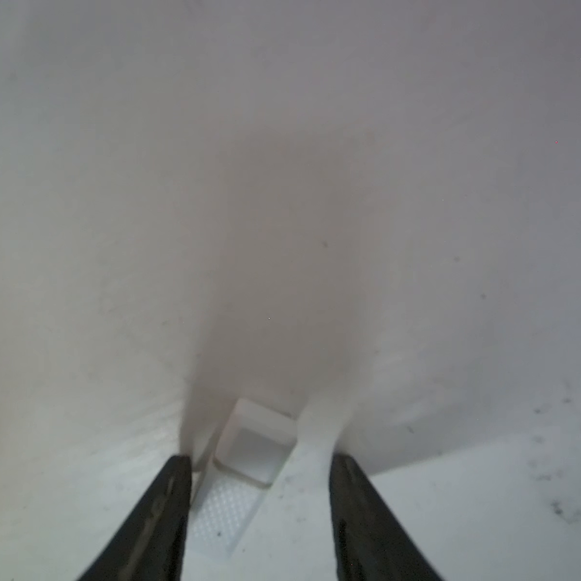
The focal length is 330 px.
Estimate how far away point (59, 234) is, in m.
0.076
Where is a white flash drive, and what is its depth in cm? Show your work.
Position in the image: (222, 509)
Opposite edges: (205, 465), (264, 494)
Size in pixels = √((264 − 205)² + (494 − 465)²) = 66 px
True size ≈ 1.8 cm
Depth = focal length × true size / size in pixels = 330 × 1.8 / 66 = 9.0 cm
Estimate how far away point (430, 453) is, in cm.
9.0
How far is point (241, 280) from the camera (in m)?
0.078
